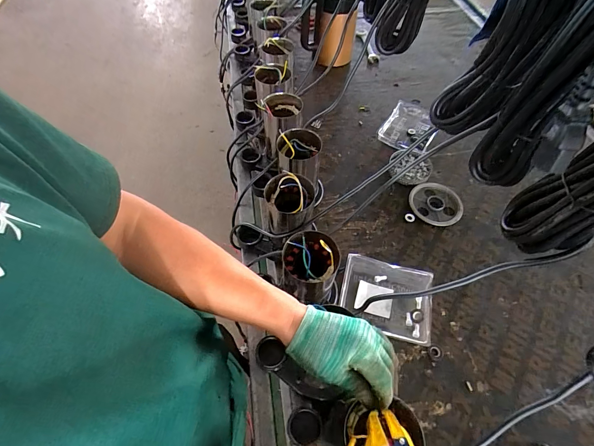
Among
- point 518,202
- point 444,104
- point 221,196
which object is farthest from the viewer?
point 221,196

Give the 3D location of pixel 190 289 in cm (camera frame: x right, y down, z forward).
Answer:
(-12.6, 7.8, 36.2)

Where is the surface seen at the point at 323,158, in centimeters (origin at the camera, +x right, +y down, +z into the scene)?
(7.2, -17.4, 82.8)

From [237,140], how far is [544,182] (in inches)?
28.44

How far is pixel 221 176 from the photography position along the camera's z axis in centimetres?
177.9

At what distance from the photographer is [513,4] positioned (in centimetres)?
31.8

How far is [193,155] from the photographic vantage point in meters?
1.93

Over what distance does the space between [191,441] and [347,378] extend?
0.17 m

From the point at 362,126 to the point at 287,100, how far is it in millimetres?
288

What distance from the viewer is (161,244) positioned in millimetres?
353

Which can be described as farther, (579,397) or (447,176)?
(447,176)

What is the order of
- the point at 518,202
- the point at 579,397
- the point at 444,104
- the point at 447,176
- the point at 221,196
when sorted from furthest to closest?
the point at 221,196 → the point at 447,176 → the point at 579,397 → the point at 444,104 → the point at 518,202

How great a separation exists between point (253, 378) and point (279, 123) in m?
0.51

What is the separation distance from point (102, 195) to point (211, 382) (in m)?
0.23

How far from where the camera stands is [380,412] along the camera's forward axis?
345mm

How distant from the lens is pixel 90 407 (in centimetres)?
19.8

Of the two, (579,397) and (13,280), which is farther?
(579,397)

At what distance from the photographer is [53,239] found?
8.10 inches

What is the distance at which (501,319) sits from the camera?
601mm

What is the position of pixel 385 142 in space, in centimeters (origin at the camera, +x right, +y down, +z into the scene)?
(24.9, -22.7, 86.4)

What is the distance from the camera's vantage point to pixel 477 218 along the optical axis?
0.73 meters

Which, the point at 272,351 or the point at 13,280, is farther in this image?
the point at 272,351

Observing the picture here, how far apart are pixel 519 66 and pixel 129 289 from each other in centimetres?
45.6
